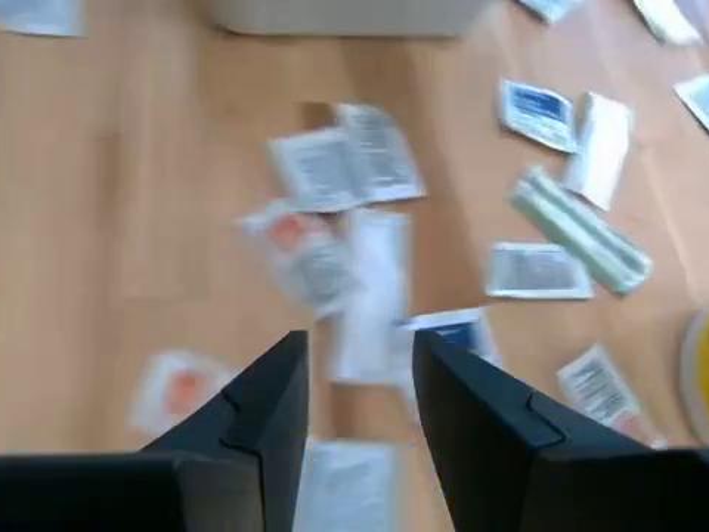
Depth reading at the point at (367, 135) (centimetres)?
approximately 26.8 cm
Find the distance between the point at (198, 181) and the camera. (Unit: centimetres)
approximately 23.2 cm
Depth-wise, which is further back, the point at (436, 436) or the point at (102, 399)?
the point at (102, 399)
So is the point at (479, 133) further from the camera than 20 cm, would you say? (yes/no)
yes
How far is the point at (637, 96) from where the picture was taken (centimetres)?
approximately 34.3 cm
Distance between the point at (637, 96) and the point at (479, 133) please
(Unit: centimetres)
approximately 13.7 cm
Tell me how far into the scene the point at (81, 181) sits, measured from the camera. (Unit: centimetres)
approximately 21.6 cm
